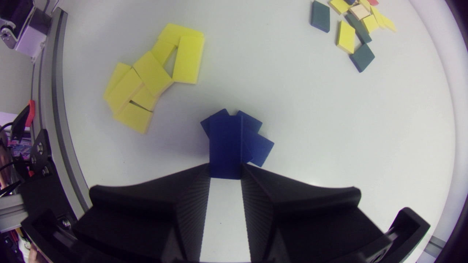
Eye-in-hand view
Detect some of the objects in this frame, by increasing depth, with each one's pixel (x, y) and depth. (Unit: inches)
1. yellow block: [155, 77], 5.1 in
2. yellow block: [131, 83], 5.1 in
3. yellow block: [345, 40], 5.1 in
4. yellow block: [187, 65], 5.2 in
5. dark green block: [320, 15], 5.2 in
6. yellow block: [143, 98], 5.2 in
7. yellow block: [138, 118], 5.2 in
8. yellow block: [162, 50], 5.3 in
9. yellow block: [121, 69], 5.4 in
10. yellow block: [172, 33], 5.4 in

